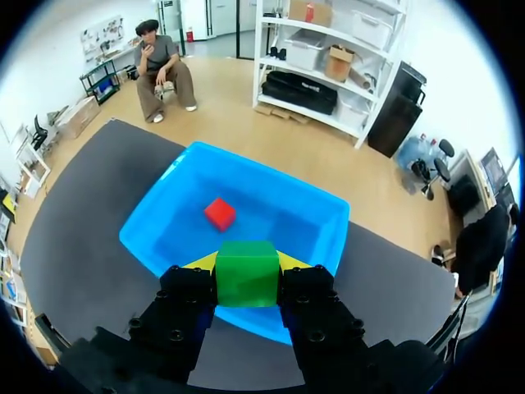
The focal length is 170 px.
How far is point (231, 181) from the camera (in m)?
0.26
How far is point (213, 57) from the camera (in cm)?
276.0
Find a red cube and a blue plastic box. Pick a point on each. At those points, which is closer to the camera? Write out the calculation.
Red cube: pixel (219, 213), depth: about 21.9 cm
Blue plastic box: pixel (281, 209), depth: about 25.3 cm
Depths: 21.9 < 25.3
Closer to the camera: red cube
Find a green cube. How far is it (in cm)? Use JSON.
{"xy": [247, 266], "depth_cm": 9.1}
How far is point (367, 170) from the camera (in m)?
1.28
